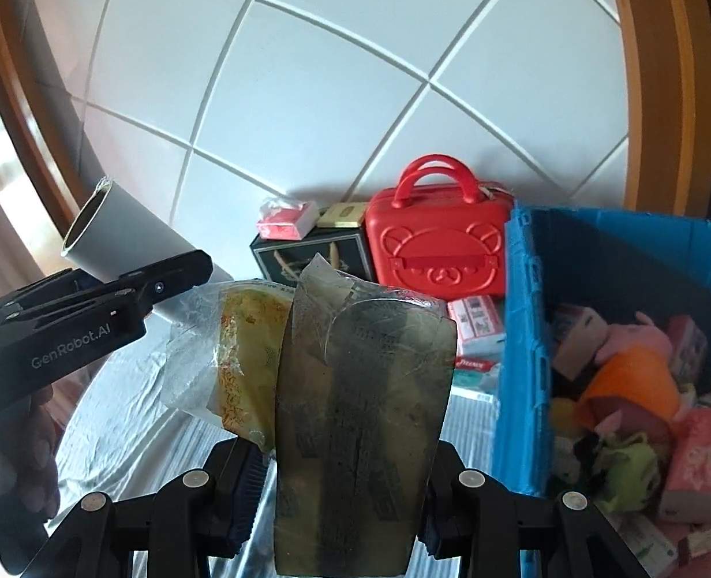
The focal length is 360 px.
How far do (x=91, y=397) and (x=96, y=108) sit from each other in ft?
2.832

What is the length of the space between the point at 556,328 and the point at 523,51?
1.827 ft

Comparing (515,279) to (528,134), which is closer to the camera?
(515,279)

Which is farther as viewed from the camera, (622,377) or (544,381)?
(622,377)

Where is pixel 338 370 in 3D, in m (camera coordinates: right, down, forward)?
(-0.004, 0.019, 0.082)

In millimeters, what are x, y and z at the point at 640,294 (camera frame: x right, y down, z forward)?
(433, -3, 412)

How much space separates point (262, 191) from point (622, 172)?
2.974 ft

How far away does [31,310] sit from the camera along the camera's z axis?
9.9cm

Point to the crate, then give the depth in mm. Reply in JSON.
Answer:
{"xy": [520, 356], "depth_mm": 264}

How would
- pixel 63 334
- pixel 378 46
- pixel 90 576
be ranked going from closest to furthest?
pixel 90 576
pixel 63 334
pixel 378 46

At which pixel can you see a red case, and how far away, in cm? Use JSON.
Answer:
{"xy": [436, 246], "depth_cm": 65.4}

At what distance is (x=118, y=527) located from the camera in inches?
2.09

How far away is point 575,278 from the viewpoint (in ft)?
1.471

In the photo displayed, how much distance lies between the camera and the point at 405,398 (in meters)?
0.079

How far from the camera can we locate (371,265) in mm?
790

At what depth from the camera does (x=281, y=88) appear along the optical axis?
69.2 cm

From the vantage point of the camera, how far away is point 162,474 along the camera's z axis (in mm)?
563

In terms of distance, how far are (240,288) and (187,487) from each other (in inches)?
2.27

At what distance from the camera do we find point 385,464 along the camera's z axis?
0.075m
